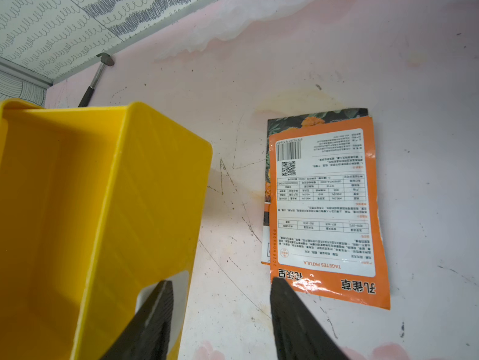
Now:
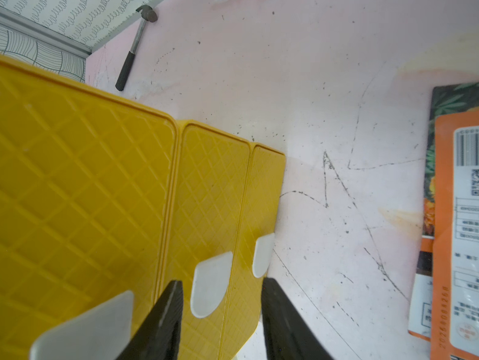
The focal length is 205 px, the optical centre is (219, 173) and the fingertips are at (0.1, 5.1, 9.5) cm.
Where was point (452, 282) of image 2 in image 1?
[277, 226]
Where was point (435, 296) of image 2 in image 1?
[271, 236]
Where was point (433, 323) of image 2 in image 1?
[271, 253]
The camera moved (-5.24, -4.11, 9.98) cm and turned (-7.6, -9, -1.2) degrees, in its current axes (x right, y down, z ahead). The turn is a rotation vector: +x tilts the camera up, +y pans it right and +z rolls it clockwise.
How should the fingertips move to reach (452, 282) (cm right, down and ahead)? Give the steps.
In image 1: (277, 226)
Lens distortion: small
Without the rotation = (277, 226) rotated by (7.6, 9, 1.2) degrees = (311, 202)
Shift in x = 311 - 452 = -141 px
Pixels from centre = 311 - 219 = 92 px
Depth = (focal length * move right - pixels from centre * move ahead) / shift = (205 * (-5.24) - 92 * 9.98) / (-141) = (-1074.2 - 918.16) / (-141) = -1992.36 / (-141) = 14.1 cm
Right of the camera: about 16.1 cm
Down from the camera: about 7.0 cm
Offset = (right, down, depth) - fingertips = (16.1, 7.0, 14.1) - (0.1, 5.1, 9.5) = (16.0, 1.9, 4.6) cm
Would the fingertips close on that exact spot? no
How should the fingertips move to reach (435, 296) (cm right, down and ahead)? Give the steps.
In image 1: (271, 236)
Lens distortion: small
Without the rotation = (271, 236) rotated by (7.6, 9, 1.2) degrees = (304, 211)
Shift in x = 304 - 435 = -131 px
Pixels from centre = 304 - 219 = 85 px
Depth = (focal length * move right - pixels from centre * move ahead) / shift = (205 * (-5.24) - 85 * 9.98) / (-131) = (-1074.2 - 848.3) / (-131) = -1922.5 / (-131) = 14.7 cm
Right of the camera: about 15.5 cm
Down from the camera: about 8.2 cm
Offset = (right, down, depth) - fingertips = (15.5, 8.2, 14.7) - (0.1, 5.1, 9.5) = (15.4, 3.1, 5.2) cm
Would the fingertips close on that exact spot? no
